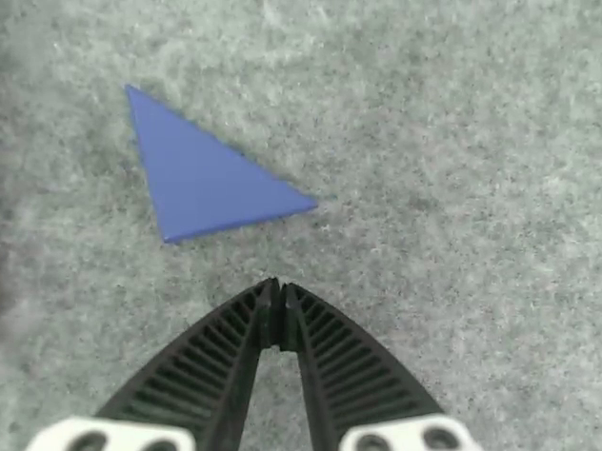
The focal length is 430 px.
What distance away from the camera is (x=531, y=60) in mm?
158

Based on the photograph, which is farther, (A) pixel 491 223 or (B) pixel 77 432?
(A) pixel 491 223

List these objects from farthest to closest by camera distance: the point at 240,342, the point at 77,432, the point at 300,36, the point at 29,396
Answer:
the point at 300,36 > the point at 29,396 > the point at 240,342 > the point at 77,432

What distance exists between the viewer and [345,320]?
10.8cm

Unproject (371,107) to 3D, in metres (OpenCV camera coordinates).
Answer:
(0.024, -0.040, 0.147)

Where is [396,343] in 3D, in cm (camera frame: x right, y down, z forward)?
(3.2, 3.9, 14.4)

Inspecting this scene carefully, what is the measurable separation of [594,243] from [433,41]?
93 mm

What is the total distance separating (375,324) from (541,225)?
7.0cm

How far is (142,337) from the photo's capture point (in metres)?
0.130

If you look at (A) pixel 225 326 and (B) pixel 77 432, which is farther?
(A) pixel 225 326

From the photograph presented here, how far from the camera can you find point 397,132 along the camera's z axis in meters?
0.148

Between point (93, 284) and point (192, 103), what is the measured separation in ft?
0.208

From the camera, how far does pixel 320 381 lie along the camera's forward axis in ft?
0.297

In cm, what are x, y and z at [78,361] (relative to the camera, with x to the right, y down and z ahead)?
(-6.5, 4.0, 12.6)

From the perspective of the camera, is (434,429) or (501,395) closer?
(434,429)

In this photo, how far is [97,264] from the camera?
0.129m

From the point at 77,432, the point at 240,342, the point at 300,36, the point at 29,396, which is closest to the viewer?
the point at 77,432

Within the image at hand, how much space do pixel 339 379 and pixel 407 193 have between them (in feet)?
0.252

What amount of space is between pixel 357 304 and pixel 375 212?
3.1 cm

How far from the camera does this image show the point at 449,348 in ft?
0.481

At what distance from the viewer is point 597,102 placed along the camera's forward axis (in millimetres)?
162

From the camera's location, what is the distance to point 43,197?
128mm

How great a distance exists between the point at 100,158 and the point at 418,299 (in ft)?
0.364
